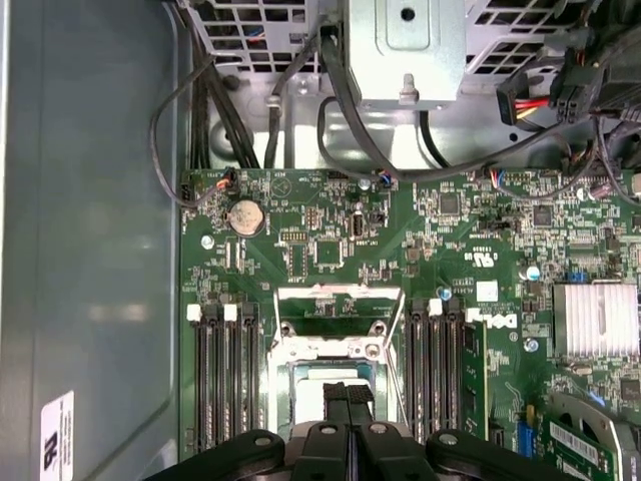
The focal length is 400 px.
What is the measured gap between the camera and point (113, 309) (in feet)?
0.53

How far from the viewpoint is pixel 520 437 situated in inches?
9.18

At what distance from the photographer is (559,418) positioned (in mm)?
206

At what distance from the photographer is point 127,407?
173 mm

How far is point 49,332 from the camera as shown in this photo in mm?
122

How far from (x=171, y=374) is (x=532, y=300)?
8.61 inches

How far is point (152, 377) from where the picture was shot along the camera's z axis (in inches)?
7.95

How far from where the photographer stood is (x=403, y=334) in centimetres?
23.6

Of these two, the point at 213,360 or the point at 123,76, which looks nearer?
the point at 123,76

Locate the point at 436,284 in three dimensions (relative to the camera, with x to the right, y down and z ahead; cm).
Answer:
(7.0, 2.3, 23.9)

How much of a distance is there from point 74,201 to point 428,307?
17.8cm

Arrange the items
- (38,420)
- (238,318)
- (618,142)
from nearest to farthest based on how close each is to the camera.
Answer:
(38,420) → (238,318) → (618,142)

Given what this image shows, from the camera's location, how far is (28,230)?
0.368 feet

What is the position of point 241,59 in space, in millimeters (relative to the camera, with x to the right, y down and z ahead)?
(-46, -109, 232)

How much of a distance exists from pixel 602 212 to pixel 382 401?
0.18 m

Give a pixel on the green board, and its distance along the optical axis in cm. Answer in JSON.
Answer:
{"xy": [331, 214], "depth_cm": 24.0}

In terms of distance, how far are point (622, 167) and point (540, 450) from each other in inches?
7.05

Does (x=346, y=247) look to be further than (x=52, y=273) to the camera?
Yes
